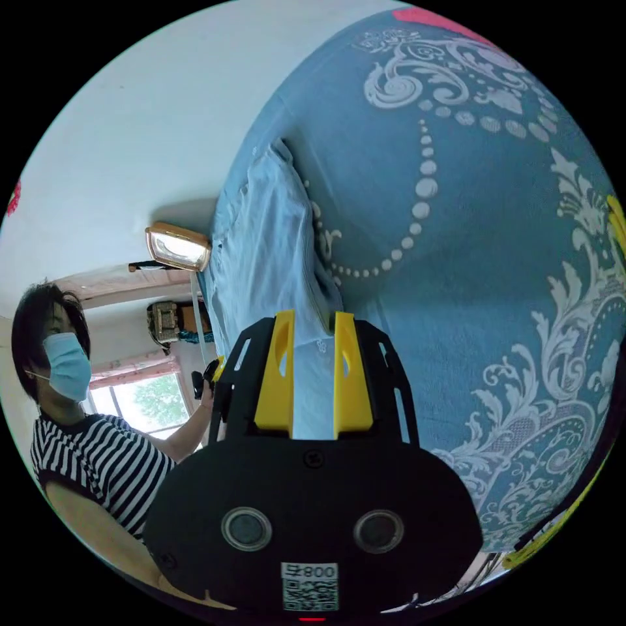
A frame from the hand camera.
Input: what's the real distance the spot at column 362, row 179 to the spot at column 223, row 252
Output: 62.0 cm or so.
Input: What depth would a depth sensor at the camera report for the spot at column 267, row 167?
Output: About 27.7 cm.
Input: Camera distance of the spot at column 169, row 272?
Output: It's 160.9 cm away.
